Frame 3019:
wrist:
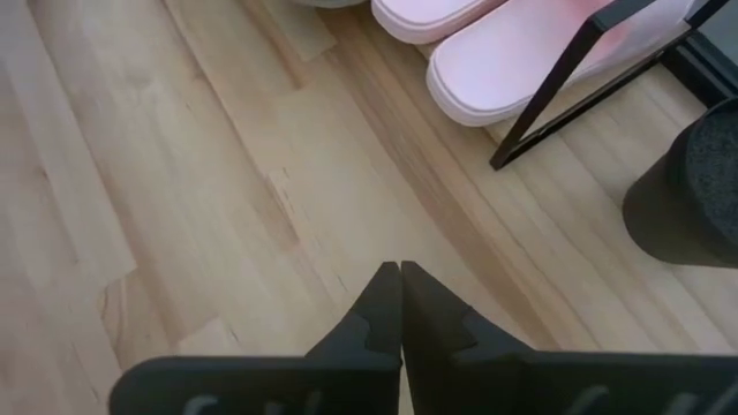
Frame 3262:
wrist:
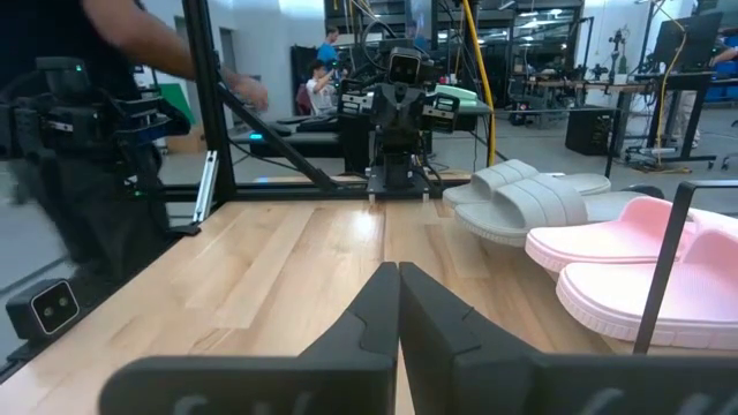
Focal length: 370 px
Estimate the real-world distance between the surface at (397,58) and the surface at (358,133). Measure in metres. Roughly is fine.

0.52

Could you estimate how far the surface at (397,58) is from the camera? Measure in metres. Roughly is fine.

0.56

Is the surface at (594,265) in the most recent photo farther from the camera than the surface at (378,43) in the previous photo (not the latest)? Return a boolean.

False

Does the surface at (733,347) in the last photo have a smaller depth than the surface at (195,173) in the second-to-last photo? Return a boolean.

True

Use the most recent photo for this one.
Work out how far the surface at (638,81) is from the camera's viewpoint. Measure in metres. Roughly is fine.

3.67

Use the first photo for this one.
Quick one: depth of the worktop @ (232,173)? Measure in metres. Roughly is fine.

0.36

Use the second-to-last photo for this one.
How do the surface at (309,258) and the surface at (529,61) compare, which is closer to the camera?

surface at (529,61)

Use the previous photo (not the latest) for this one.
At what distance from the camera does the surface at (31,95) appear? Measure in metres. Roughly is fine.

0.41

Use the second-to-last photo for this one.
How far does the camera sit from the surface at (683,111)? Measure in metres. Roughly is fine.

0.35

